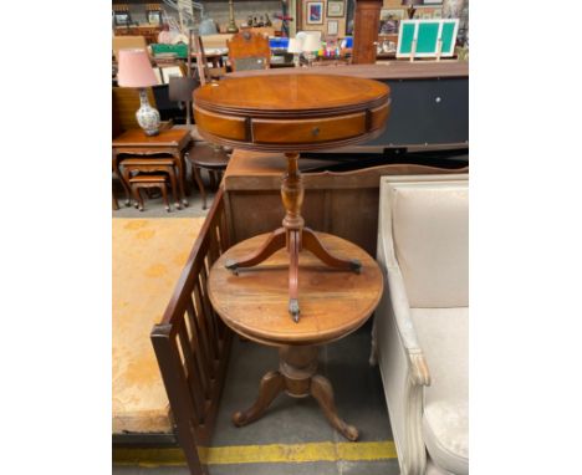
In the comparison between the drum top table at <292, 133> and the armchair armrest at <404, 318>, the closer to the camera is the drum top table.
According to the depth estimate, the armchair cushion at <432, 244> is 163 centimetres from the camera.
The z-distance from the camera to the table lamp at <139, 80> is 306 centimetres.
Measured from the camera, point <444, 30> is 223 centimetres away.
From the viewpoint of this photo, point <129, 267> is 205 centimetres away.
